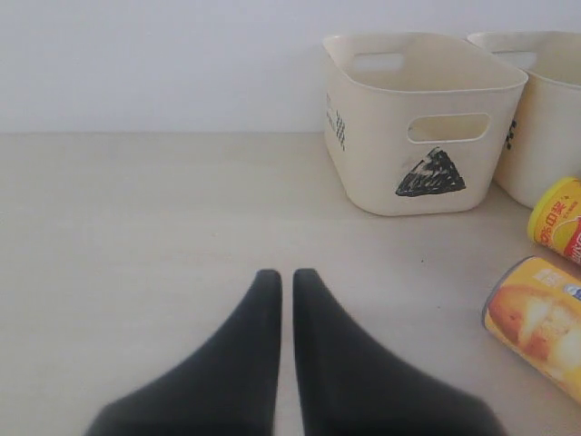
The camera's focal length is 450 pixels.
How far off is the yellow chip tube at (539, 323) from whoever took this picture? Depth: 28.9 centimeters.
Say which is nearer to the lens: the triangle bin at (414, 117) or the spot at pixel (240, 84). The triangle bin at (414, 117) is in front.
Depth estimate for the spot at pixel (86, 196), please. About 52.2 centimeters.
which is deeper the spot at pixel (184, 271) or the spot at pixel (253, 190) The spot at pixel (253, 190), I'd say.
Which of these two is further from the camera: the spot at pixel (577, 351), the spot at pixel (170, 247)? The spot at pixel (170, 247) is further away.
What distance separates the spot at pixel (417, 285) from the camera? The camera is 39.2 centimeters from the spot at pixel (417, 285).
